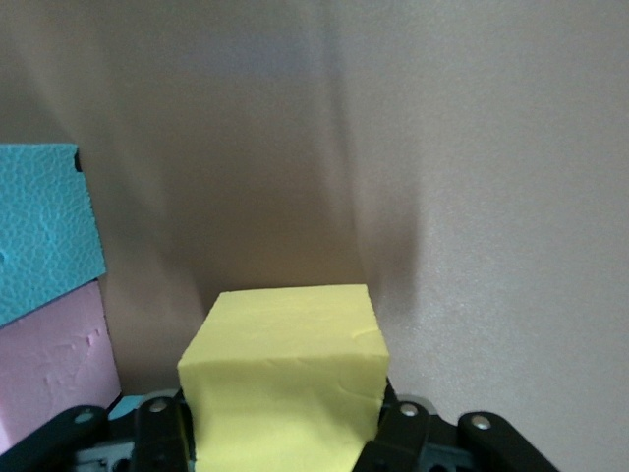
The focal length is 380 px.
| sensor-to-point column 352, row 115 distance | 15 cm |
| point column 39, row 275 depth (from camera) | 14 cm |
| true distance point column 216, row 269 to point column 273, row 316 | 5 cm |
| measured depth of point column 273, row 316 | 14 cm |
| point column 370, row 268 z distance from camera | 16 cm |
